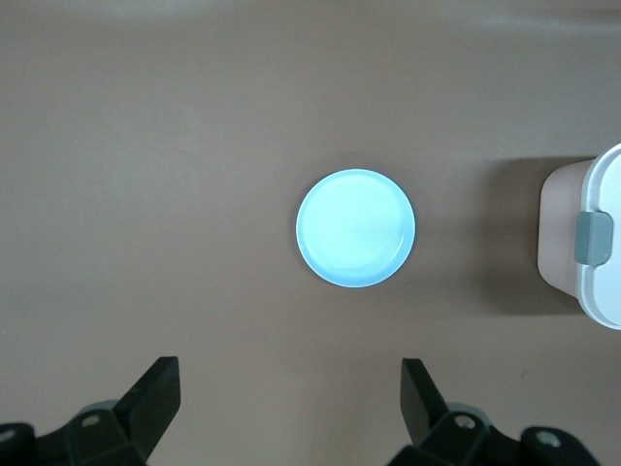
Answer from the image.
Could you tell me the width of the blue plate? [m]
0.187
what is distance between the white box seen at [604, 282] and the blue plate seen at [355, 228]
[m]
0.330
